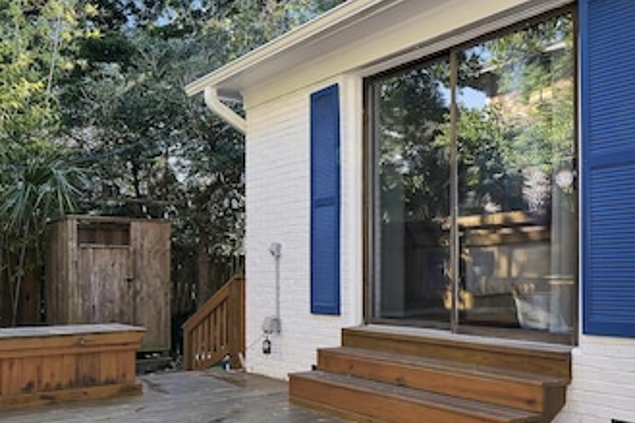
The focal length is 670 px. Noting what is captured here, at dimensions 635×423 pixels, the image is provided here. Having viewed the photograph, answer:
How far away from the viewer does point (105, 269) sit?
6928 millimetres

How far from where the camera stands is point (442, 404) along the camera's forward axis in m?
3.59

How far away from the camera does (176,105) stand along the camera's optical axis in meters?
8.98

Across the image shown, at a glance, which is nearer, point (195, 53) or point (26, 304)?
point (26, 304)

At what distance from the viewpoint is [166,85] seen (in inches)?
354

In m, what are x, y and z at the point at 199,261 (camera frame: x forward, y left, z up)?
(8.78, 1.58, -0.68)

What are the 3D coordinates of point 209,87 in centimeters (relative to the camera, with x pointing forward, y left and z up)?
(623, 101, 112)

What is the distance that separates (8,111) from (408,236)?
4.70m

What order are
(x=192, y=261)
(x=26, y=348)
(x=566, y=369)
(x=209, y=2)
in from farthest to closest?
(x=209, y=2)
(x=192, y=261)
(x=26, y=348)
(x=566, y=369)

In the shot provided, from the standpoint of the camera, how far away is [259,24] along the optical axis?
31.0ft

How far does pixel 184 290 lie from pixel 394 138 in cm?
448

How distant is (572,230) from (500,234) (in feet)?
1.58

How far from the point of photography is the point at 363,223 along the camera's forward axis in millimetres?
5131

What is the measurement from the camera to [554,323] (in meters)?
3.88

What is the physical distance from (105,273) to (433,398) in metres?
4.33

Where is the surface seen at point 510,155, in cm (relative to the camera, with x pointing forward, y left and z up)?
(424, -118, 33)

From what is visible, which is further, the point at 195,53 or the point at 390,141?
the point at 195,53

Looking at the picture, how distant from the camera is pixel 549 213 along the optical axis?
3989 millimetres

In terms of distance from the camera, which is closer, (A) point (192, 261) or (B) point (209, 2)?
(A) point (192, 261)

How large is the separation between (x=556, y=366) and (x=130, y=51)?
8.34 metres

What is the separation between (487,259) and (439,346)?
24.7 inches

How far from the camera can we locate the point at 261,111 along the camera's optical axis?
246 inches

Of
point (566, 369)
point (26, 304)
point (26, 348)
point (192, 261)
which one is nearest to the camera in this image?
point (566, 369)
